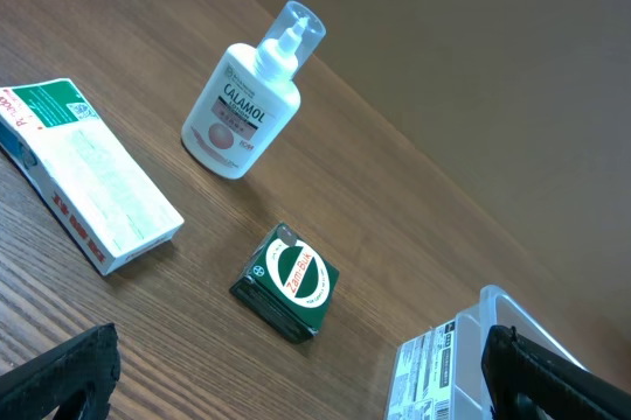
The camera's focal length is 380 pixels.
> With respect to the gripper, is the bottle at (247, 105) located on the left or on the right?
Left.
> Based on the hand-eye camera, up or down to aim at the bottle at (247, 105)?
Up.
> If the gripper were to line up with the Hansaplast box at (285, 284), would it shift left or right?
Left.
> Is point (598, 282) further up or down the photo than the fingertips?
Up.
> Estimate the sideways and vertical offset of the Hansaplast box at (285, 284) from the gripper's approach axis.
Left 11 mm; down 83 mm.
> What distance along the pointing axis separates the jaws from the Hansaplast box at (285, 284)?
135 mm.
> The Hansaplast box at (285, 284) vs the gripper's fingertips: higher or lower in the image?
Higher.
